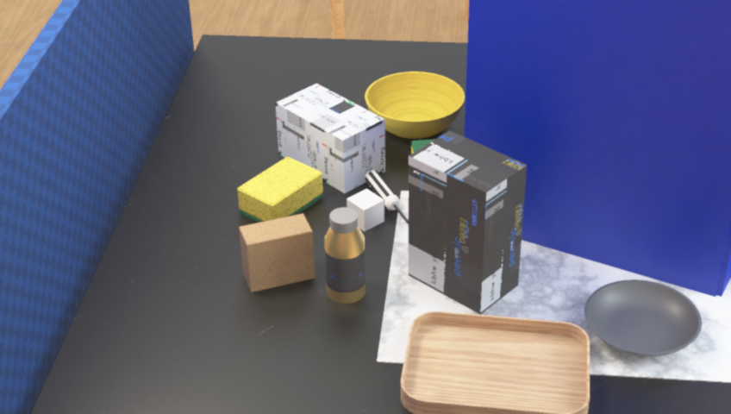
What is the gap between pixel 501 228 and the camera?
1.274 metres

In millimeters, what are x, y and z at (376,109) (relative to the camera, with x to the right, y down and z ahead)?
(15, -132, 1635)

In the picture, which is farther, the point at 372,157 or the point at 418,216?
the point at 372,157

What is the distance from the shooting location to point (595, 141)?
1.304m

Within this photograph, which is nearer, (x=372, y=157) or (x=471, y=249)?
(x=471, y=249)

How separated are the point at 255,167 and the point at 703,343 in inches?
23.90

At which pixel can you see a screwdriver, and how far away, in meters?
(384, 191), 1.478 meters

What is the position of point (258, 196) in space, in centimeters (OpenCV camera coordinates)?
(-12.8, -1.3, 144.3)

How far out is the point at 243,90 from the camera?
1727mm

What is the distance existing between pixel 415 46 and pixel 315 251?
20.70 inches

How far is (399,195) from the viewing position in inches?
59.30

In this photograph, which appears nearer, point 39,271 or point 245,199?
point 39,271

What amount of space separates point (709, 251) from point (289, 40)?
789mm

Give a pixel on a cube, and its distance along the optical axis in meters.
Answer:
(367,209), 1.431 meters

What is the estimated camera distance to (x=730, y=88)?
1.195m

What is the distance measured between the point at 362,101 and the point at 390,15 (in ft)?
6.072

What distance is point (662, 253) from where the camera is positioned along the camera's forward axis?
133.6 cm

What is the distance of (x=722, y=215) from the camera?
4.180 ft

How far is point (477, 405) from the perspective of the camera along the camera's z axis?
46.16 inches
